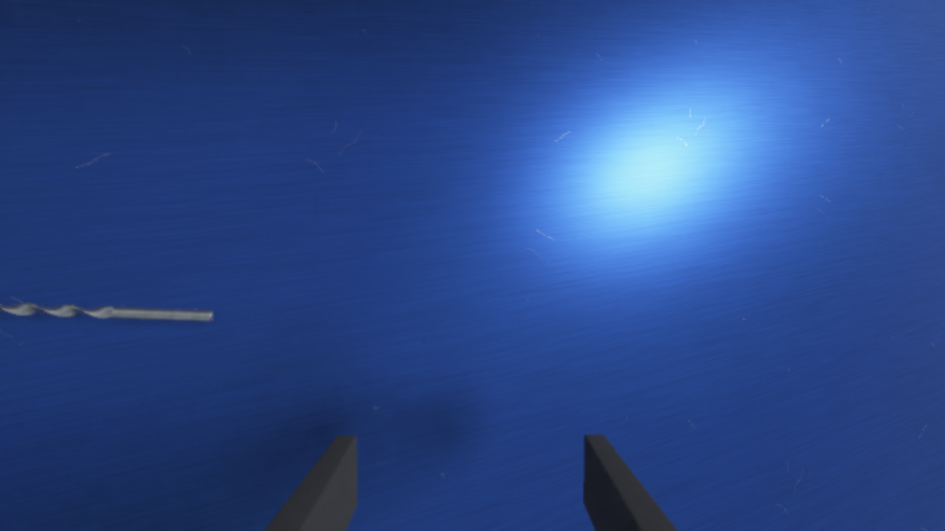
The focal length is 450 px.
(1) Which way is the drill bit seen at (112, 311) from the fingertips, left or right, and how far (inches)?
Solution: 4.8 inches to the left.
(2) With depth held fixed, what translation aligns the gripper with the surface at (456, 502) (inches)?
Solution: 0.2 inches to the left, 1.4 inches down.
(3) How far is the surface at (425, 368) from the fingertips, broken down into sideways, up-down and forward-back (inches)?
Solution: 0.7 inches to the left, 0.6 inches up, 2.1 inches forward.
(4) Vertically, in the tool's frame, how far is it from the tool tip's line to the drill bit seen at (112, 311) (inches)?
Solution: 1.7 inches up.
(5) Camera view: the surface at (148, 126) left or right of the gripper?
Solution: Left.
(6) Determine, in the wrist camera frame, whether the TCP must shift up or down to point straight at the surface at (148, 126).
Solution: Up.
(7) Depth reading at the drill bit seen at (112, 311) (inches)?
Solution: 6.1 inches.
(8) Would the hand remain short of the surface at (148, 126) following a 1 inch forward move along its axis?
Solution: Yes.
